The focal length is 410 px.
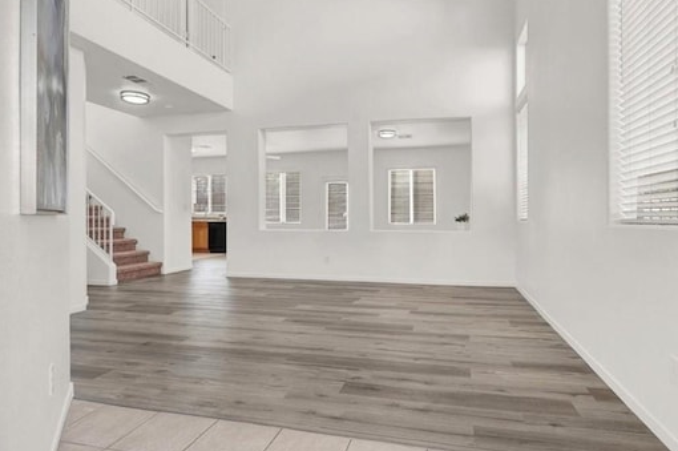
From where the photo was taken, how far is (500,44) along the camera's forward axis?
5.24 meters

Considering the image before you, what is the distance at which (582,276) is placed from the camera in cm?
264

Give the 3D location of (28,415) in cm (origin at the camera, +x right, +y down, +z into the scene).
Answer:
(-97, 59, 136)

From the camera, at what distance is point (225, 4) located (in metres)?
6.40

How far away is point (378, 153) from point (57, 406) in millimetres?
9046

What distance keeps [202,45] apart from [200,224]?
625 cm

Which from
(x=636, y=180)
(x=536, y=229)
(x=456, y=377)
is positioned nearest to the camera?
(x=636, y=180)

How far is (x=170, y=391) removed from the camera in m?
2.35

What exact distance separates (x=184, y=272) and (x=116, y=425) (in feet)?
17.9

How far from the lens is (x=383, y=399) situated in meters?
2.17

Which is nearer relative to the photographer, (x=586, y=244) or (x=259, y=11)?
(x=586, y=244)

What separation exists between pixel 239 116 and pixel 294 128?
2.91ft

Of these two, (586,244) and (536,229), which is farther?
(536,229)

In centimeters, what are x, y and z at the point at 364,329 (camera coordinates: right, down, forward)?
(23, 87, 350)

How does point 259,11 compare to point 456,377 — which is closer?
point 456,377

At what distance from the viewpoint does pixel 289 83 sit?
20.0 feet

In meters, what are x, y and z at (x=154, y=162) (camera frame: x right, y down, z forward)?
(-3.04, -1.05, 6.93)

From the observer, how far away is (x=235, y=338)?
3.30 metres

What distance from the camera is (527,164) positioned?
4.41 metres

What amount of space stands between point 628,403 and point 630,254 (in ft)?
2.41

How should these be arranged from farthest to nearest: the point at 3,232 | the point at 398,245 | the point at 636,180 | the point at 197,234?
the point at 197,234, the point at 398,245, the point at 636,180, the point at 3,232

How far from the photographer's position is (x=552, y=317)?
3.43 meters

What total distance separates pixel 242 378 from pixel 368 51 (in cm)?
481
